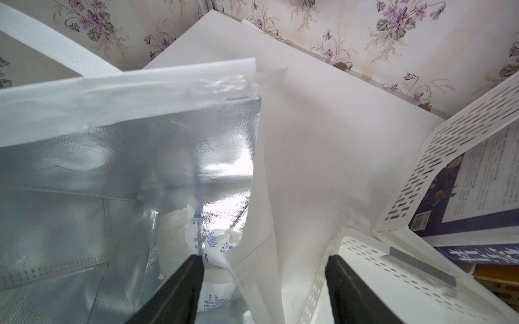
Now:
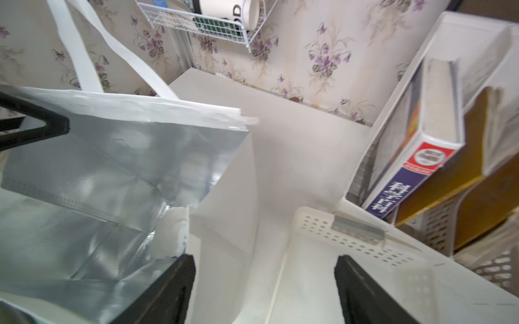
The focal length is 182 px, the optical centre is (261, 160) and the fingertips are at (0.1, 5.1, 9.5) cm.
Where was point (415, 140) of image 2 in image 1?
out of view
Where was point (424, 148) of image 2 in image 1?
out of view
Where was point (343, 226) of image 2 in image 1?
[401, 263]
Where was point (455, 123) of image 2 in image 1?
out of view
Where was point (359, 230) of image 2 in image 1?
[424, 272]
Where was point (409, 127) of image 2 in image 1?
out of view
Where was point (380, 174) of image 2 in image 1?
[480, 215]
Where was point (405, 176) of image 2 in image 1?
out of view
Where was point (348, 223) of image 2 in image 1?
[408, 262]
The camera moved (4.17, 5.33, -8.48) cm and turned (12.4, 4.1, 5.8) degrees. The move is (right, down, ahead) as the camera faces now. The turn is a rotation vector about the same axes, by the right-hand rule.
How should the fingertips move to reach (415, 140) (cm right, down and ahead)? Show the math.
In image 1: out of view, so can't triangulate
Depth by eye ≈ 19.2 cm
Right of the camera = (x − centre x) × depth / focal length = (415 − 261) × 19.2 / 182 = 16.2 cm
Down from the camera = (y − centre y) × depth / focal length = (140 − 160) × 19.2 / 182 = -2.1 cm
From the fingertips = (right, down, depth) − fingertips = (16.2, -2.1, 19.2) − (0.1, 5.1, 9.5) = (16.1, -7.2, 9.7) cm
Between the fingers? no
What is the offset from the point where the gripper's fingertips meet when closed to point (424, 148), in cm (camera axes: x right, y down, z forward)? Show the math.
In image 1: out of view, so can't triangulate
Depth by eye ≈ 18.6 cm
Right of the camera = (x − centre x) × depth / focal length = (424 − 261) × 18.6 / 182 = 16.7 cm
Down from the camera = (y − centre y) × depth / focal length = (148 − 160) × 18.6 / 182 = -1.2 cm
From the fingertips = (right, down, depth) − fingertips = (16.7, -1.2, 18.6) − (0.1, 5.1, 9.5) = (16.6, -6.3, 9.1) cm
Between the fingers? no
